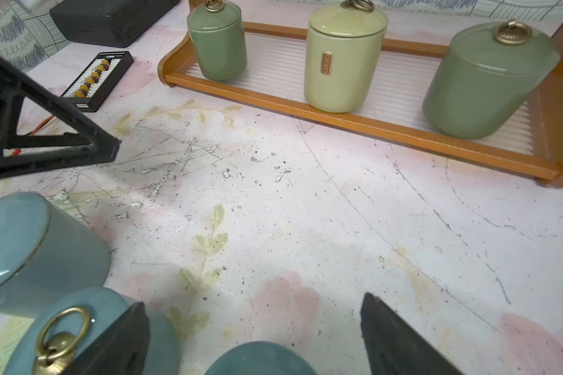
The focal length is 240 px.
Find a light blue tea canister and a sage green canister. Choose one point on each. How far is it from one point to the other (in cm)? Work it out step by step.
Light blue tea canister: at (20, 255), depth ~ 16.3 cm
Sage green canister: at (214, 20), depth ~ 30.4 cm
Difference in the image plane ~ 25.6 cm
Depth difference = 30.4 - 16.3 = 14.1 cm
Total distance = sqrt(difference in the image plane**2 + depth difference**2) = sqrt(25.6**2 + 14.1**2) = 29.2 cm
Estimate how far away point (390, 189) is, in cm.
25.3
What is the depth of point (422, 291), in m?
0.198
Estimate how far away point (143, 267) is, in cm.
23.9
